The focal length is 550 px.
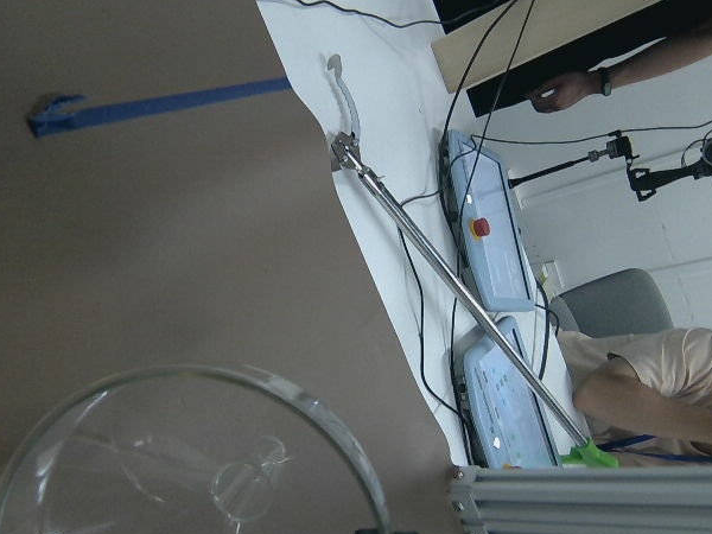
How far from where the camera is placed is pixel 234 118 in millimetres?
387

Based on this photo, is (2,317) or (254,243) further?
(254,243)

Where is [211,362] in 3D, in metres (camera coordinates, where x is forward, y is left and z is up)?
(0.323, 0.085, -0.056)

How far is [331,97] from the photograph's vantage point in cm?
68.6

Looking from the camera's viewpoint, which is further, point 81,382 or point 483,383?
point 483,383

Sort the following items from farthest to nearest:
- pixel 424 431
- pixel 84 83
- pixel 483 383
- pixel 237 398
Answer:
1. pixel 483 383
2. pixel 424 431
3. pixel 84 83
4. pixel 237 398

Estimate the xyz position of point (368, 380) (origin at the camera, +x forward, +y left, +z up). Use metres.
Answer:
(0.439, -0.010, -0.090)

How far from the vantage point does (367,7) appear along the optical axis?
0.82 m

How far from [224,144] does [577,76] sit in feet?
3.91

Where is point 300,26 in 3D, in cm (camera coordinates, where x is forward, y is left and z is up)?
(66.8, 6.7, 29.1)

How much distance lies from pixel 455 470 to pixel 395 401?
97mm

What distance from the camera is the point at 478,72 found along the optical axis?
960 millimetres

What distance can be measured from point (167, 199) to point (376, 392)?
22.5 centimetres

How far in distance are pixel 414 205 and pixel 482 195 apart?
0.585 ft

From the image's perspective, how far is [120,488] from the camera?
0.717 ft

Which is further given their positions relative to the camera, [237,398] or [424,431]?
[424,431]

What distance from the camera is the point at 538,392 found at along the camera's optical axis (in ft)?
2.73

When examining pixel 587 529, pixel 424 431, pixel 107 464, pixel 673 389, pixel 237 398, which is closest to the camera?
pixel 107 464

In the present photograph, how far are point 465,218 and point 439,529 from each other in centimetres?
49.6

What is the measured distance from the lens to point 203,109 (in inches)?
14.37

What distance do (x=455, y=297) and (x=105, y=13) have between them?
0.62m

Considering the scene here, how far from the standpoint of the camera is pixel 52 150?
0.28m

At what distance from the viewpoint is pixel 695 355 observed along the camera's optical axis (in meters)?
1.14
